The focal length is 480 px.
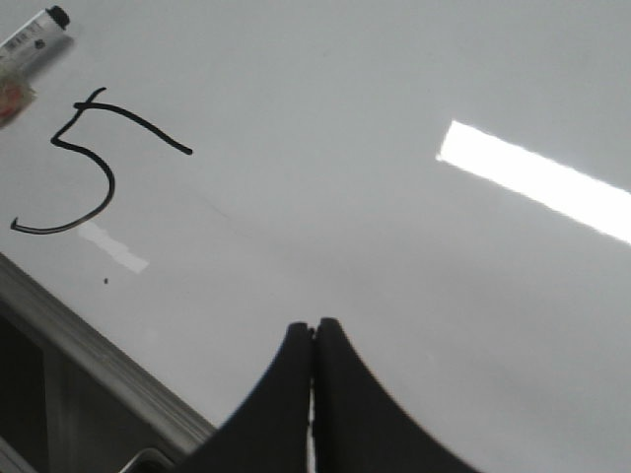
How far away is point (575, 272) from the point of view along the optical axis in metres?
0.241

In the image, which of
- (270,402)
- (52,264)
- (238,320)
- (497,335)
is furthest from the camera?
(52,264)

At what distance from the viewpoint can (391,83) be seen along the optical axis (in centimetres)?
28.2

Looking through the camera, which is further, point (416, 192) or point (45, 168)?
point (45, 168)

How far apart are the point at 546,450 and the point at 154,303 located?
0.212 metres

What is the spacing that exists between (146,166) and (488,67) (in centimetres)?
20.9

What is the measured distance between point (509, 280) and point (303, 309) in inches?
4.21

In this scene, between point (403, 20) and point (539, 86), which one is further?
point (403, 20)

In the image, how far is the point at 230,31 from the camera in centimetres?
31.0

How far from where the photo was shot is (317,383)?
0.302 ft

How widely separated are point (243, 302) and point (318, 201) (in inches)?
2.75

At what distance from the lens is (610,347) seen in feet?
0.756

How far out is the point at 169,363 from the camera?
262mm

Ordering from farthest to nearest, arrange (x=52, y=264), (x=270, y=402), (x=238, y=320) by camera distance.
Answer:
(x=52, y=264) > (x=238, y=320) > (x=270, y=402)

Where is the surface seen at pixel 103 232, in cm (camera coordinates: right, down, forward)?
(-12.8, 0.4, 28.8)

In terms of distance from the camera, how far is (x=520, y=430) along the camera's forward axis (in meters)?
0.229

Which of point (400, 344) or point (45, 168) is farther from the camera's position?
point (45, 168)

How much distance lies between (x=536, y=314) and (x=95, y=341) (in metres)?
0.234

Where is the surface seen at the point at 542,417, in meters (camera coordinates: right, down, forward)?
(0.105, 0.090, 0.228)

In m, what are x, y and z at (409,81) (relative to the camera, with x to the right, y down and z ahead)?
(0.052, -0.084, 0.280)

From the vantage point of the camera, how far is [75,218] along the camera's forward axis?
0.962 ft

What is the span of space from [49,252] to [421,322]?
0.720 ft

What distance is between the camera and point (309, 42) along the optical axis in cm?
29.8
